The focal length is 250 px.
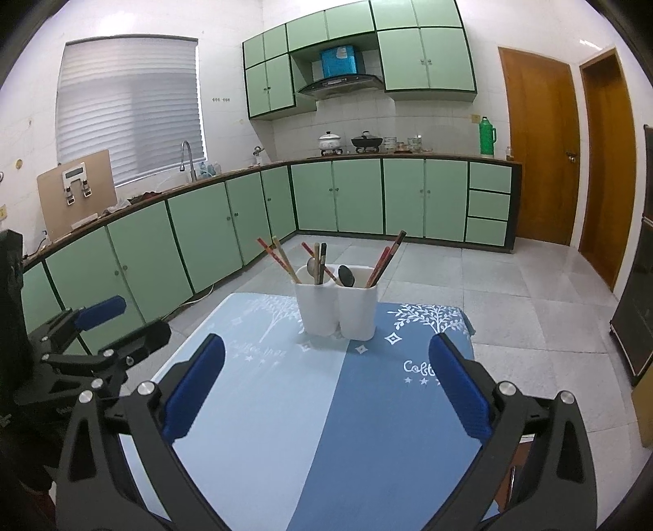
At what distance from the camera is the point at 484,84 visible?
1.559 m

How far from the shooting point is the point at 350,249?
7.046 feet

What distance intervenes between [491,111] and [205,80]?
2817mm

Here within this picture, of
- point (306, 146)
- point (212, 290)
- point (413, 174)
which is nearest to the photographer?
point (212, 290)

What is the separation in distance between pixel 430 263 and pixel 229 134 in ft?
7.539

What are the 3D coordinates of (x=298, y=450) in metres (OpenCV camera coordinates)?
(-0.039, 0.245, 0.268)

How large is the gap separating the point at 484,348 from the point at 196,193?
1904 mm

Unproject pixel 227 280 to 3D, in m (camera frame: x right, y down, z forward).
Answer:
(-0.784, 0.103, 1.862)

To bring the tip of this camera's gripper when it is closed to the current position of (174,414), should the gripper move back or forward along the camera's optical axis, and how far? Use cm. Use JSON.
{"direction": "back", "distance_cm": 6.6}

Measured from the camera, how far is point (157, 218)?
124.1 cm

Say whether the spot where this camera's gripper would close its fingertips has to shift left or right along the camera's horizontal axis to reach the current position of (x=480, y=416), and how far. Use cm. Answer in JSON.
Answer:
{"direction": "right", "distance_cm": 5.3}

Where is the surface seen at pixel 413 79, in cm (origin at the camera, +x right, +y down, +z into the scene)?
(70.8, -155.2, 154.8)

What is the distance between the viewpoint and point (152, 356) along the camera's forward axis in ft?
3.633

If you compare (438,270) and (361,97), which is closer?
(438,270)

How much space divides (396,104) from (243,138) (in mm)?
1672

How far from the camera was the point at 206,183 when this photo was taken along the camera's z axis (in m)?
1.514

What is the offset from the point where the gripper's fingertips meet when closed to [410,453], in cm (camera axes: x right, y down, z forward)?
(10.6, 20.4, 11.6)

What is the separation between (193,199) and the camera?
1.446 metres

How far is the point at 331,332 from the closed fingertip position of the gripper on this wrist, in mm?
360

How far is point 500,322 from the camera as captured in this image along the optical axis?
3.602 feet

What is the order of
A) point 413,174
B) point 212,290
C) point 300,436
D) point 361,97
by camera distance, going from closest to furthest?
point 300,436, point 212,290, point 413,174, point 361,97

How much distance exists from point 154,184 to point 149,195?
0.493 metres

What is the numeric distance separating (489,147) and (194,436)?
2.290 meters

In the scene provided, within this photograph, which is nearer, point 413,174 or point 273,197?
point 413,174

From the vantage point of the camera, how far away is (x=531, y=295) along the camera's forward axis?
123.4 centimetres

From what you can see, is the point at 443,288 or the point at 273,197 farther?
the point at 273,197

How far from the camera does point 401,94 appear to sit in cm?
178.6
